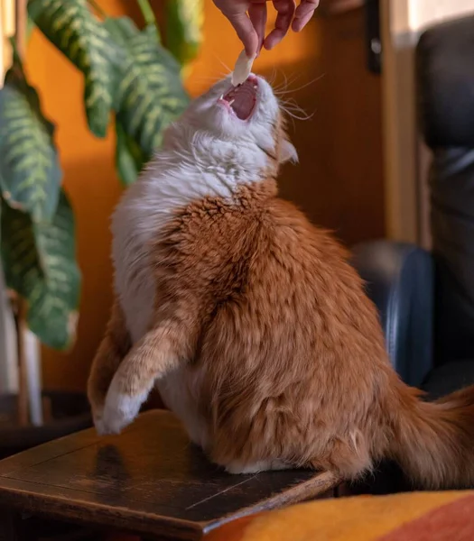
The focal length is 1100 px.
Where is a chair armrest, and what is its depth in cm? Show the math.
Location: (401, 302)
Opposite edges: (386, 241), (421, 383)
Apparent size = sqrt((421 - 386)^2 + (383 - 241)^2) = 146 px
Real size ≈ 18.8 cm
Distance from the camera = focal length * real size / apparent size = 1100 * 18.8 / 146 = 141.6 cm
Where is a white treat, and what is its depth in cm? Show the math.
Location: (242, 68)
Opposite edges: (235, 86), (245, 50)
Apparent size = sqrt((245 - 235)^2 + (86 - 50)^2) = 37 px
Real size ≈ 3.6 cm
Distance from the camera = focal length * real size / apparent size = 1100 * 3.6 / 37 = 107.0 cm
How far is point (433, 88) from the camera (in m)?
1.514
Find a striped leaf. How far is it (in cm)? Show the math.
Location: (146, 84)
Opposite edges: (128, 19), (150, 156)
Apparent size = sqrt((150 - 128)^2 + (156 - 19)^2) = 139 px
Real size ≈ 20.0 cm
Distance from the camera = focal length * real size / apparent size = 1100 * 20.0 / 139 = 158.3 cm
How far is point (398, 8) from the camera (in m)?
1.702
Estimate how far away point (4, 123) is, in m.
1.479
